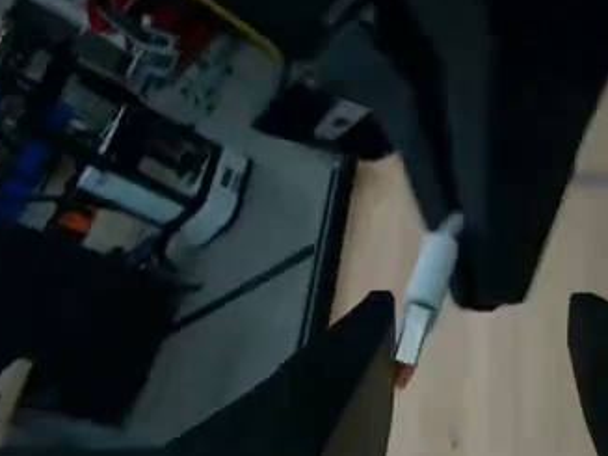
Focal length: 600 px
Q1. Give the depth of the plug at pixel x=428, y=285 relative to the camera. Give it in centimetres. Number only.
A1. 11.4

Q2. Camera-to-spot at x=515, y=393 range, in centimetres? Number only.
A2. 33.4

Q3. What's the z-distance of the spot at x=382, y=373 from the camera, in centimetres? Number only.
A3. 8.7

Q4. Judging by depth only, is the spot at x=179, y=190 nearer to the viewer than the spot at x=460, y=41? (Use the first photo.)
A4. No.

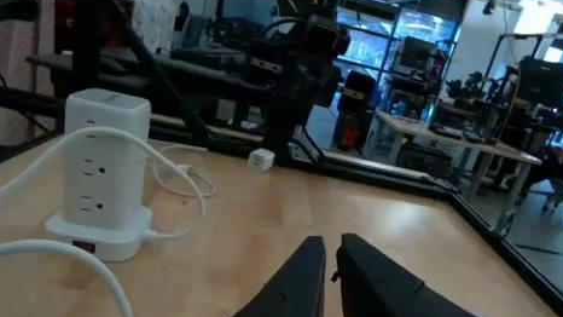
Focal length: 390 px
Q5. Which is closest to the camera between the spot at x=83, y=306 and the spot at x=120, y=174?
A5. spot at x=83, y=306

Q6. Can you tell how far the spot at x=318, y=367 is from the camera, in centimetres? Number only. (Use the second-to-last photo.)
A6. 7.6

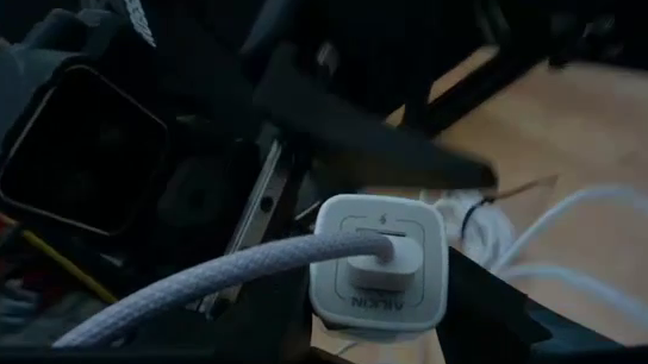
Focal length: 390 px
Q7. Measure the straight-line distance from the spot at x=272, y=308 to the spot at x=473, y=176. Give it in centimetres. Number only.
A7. 6.2

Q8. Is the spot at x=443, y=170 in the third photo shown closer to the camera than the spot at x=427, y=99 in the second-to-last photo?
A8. Yes.

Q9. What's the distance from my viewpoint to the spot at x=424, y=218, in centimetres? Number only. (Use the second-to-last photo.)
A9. 66.4

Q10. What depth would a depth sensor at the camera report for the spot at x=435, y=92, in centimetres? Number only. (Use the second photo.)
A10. 445.8

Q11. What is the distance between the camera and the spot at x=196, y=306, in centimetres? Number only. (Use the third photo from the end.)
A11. 331.9

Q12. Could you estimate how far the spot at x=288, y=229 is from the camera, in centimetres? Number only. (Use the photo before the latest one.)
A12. 51.8

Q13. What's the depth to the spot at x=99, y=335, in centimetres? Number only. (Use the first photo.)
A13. 313.5

